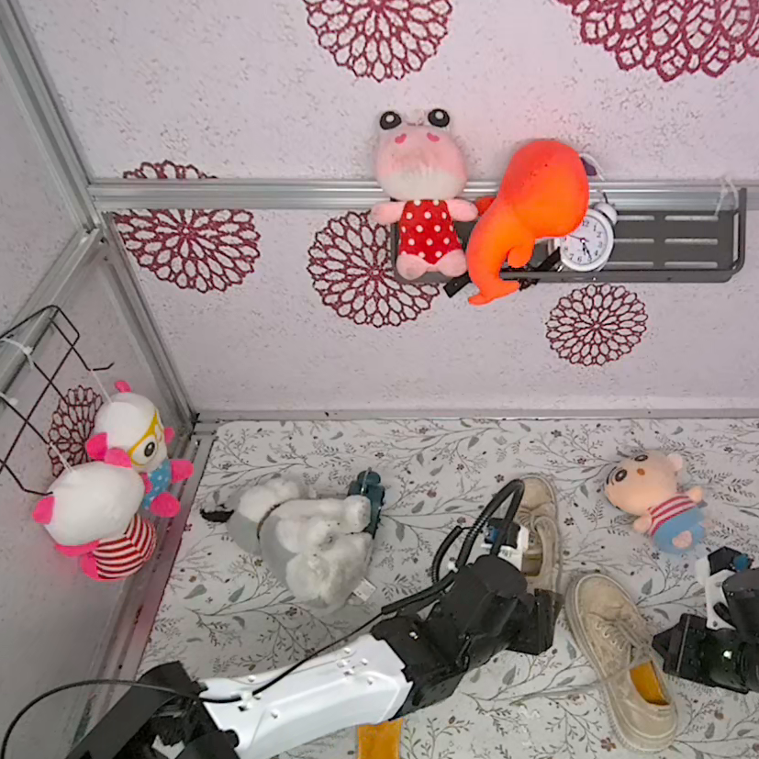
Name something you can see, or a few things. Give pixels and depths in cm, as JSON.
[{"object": "white alarm clock", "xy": [590, 248], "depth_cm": 91.9}, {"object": "doll plush striped shirt", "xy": [645, 485], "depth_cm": 104.8}, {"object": "white plush red striped", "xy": [90, 513], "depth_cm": 86.7}, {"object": "teal handheld device", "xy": [368, 483], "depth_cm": 102.1}, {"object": "white plush yellow glasses", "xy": [129, 432], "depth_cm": 95.1}, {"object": "orange plush toy", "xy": [541, 195], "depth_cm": 84.3}]
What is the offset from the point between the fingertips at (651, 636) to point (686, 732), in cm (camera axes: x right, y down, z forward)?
6.2, 14.0, 6.9
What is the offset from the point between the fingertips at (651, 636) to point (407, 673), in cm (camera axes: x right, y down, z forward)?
-26.4, -1.9, -22.2
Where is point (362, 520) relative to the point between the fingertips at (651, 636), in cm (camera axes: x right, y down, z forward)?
-36.8, -12.8, 14.7
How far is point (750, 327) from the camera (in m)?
1.151
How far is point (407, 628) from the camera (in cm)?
64.1
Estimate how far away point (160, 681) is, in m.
0.462
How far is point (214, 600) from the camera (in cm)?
100.4
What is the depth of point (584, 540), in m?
1.073
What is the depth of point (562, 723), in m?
0.886
